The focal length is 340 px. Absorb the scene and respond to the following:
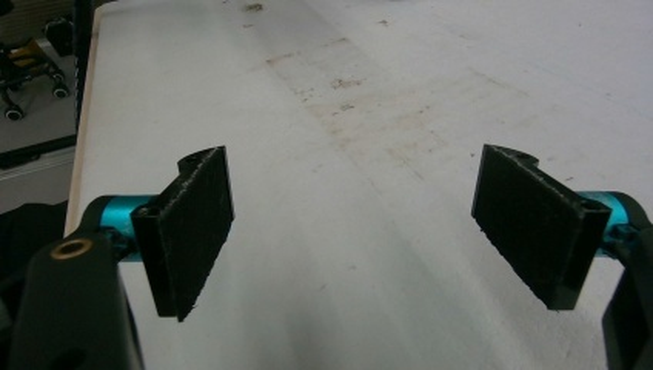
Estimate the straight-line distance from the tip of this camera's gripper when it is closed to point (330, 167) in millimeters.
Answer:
68

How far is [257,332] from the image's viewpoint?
0.394 feet

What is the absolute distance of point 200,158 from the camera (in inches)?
3.78

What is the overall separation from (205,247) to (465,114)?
0.557 ft

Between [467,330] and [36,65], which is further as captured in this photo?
[36,65]

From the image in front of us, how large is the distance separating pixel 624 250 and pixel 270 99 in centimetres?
20.7

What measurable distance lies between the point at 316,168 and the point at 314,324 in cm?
8.3

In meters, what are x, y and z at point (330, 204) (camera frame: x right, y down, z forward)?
(0.002, 0.009, 0.160)

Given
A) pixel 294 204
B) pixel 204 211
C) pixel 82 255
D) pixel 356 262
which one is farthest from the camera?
pixel 294 204

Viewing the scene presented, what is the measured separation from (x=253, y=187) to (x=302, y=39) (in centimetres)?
18.6

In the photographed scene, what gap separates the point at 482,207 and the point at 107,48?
0.384 meters

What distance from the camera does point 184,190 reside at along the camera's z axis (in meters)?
0.080

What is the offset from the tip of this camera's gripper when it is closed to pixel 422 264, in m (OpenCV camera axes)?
(0.030, 0.025, 0.021)

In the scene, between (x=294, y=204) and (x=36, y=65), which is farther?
(x=36, y=65)

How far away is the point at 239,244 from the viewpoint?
149mm

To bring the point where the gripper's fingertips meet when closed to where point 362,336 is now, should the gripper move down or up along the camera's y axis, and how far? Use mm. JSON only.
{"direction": "down", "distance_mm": 46}

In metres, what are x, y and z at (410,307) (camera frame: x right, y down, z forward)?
(0.031, 0.045, 0.121)

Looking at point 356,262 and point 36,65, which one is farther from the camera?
point 36,65

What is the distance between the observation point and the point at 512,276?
12.6cm

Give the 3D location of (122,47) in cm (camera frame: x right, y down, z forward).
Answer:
(-20.4, -13.8, 33.3)

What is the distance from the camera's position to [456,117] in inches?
7.78

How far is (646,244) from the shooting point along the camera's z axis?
6.2 cm

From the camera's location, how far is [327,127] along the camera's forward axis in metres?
0.203

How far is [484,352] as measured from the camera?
4.27 inches

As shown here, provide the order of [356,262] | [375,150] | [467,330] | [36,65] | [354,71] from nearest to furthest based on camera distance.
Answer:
[467,330], [356,262], [375,150], [354,71], [36,65]

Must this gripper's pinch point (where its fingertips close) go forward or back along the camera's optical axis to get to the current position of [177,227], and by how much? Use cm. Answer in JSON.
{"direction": "back", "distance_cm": 3.8}

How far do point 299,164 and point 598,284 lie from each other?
0.449ft
